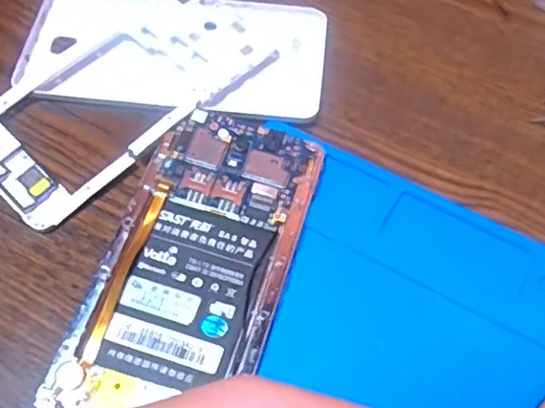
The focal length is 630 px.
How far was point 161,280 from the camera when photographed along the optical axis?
0.243 meters

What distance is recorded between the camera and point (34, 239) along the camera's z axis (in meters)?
0.257

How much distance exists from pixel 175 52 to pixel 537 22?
189mm

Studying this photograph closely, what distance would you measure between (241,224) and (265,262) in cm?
2.0

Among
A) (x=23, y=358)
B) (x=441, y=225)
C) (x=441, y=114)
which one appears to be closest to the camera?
(x=23, y=358)

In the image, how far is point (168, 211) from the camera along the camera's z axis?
258mm

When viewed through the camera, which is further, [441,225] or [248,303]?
[441,225]

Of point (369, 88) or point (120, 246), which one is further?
point (369, 88)

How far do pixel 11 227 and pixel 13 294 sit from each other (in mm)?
31

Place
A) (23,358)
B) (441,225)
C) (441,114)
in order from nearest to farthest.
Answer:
1. (23,358)
2. (441,225)
3. (441,114)

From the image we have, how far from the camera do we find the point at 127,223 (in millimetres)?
252

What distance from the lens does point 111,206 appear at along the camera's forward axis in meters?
0.269

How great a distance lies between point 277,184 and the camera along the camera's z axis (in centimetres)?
26.4

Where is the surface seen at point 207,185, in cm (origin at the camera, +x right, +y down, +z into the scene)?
(-2.7, -0.8, 26.2)

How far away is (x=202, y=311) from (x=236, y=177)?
6.0 centimetres

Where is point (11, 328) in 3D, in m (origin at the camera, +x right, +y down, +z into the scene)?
(-0.101, 0.048, 0.239)

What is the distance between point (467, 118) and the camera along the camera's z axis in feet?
0.988

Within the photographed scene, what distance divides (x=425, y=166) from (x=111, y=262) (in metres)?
0.144

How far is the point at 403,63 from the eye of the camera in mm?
317

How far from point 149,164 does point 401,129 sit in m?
0.118

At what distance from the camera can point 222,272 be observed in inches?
9.66

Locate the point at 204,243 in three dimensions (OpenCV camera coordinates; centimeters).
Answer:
(-2.8, 1.6, 25.3)

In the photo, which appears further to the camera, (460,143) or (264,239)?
(460,143)
